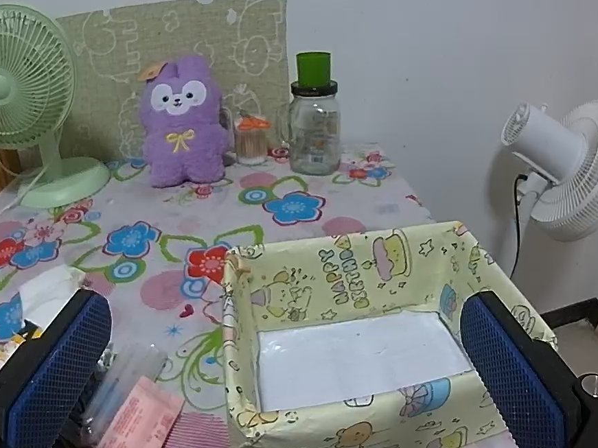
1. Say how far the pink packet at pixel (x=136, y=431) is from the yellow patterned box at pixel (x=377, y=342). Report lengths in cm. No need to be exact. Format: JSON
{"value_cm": 21}
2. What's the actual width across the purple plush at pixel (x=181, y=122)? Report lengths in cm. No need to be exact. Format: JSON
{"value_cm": 13}
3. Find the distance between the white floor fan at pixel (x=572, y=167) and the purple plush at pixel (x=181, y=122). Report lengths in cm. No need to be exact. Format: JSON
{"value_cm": 69}
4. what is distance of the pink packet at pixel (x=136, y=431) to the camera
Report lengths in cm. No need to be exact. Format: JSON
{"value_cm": 24}
